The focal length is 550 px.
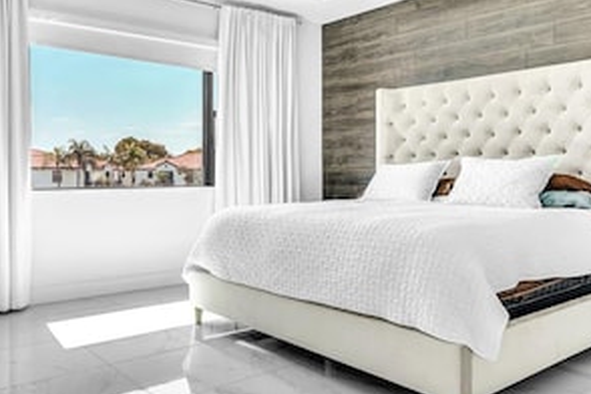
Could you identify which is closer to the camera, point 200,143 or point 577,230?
point 577,230

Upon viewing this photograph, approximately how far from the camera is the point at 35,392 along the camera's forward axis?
237cm

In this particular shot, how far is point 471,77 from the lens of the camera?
4349 millimetres

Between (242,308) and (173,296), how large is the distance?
1.38 meters

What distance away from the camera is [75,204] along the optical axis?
4088mm

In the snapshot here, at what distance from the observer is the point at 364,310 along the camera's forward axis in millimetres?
2371

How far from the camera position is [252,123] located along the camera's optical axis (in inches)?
196

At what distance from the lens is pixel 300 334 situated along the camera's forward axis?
272 centimetres

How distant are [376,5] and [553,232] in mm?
2923

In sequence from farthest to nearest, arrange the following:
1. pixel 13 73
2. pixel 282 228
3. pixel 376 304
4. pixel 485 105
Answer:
pixel 485 105 > pixel 13 73 > pixel 282 228 > pixel 376 304

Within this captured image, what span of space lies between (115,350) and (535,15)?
3566 mm

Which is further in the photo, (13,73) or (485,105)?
(485,105)

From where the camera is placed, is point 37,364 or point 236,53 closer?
point 37,364

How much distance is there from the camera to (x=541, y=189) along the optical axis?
347 cm

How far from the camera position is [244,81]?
486 centimetres

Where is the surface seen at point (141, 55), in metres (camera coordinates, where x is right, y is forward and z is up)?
(-1.28, 4.36, 1.18)

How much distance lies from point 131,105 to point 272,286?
8.07 ft

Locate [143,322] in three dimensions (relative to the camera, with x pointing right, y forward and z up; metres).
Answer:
(-0.99, 3.49, -0.80)

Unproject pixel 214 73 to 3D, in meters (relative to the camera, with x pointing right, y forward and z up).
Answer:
(-0.76, 4.92, 1.14)

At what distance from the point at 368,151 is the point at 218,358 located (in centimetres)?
281

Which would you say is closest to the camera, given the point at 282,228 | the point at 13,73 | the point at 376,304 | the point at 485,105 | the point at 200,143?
the point at 376,304

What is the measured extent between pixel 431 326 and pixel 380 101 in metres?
2.96

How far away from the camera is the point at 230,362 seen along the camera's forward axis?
9.24 ft
